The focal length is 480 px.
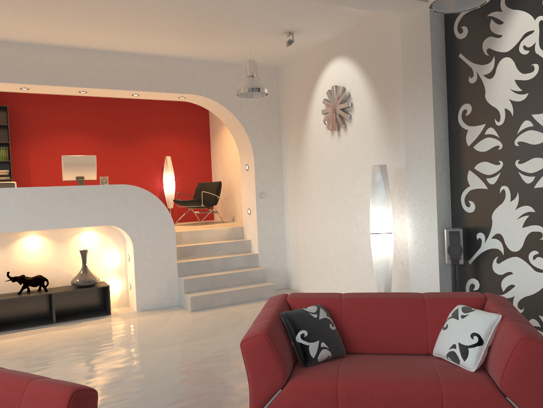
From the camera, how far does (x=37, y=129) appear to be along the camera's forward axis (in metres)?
8.71

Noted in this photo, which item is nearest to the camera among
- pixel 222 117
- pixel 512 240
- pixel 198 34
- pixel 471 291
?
pixel 512 240

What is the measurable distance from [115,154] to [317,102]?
452 cm

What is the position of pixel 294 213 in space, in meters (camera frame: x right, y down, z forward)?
(0.35, 0.15, 7.45)

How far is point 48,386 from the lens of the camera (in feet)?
7.38

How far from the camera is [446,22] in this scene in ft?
15.6

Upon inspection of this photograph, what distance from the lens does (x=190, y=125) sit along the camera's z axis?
10.1m

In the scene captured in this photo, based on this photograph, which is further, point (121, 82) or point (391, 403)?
point (121, 82)

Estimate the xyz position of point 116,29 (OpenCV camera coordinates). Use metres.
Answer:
(-1.79, -2.02, 5.59)

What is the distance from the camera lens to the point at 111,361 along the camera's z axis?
461 centimetres

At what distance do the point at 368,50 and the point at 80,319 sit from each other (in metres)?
4.95

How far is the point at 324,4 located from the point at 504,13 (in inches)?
70.1

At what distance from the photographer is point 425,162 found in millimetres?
4817

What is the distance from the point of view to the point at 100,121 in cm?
923

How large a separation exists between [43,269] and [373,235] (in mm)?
4367

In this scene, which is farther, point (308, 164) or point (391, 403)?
point (308, 164)

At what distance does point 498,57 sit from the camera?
4.28 metres

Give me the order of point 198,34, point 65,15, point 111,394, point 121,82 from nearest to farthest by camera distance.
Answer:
point 111,394
point 65,15
point 198,34
point 121,82

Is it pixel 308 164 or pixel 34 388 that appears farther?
pixel 308 164

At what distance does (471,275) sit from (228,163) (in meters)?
5.82

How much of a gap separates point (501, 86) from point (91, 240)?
539 cm

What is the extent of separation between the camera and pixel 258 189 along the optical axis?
7.49 meters

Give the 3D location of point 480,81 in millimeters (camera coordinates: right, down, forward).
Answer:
(1924, -1128, 4453)
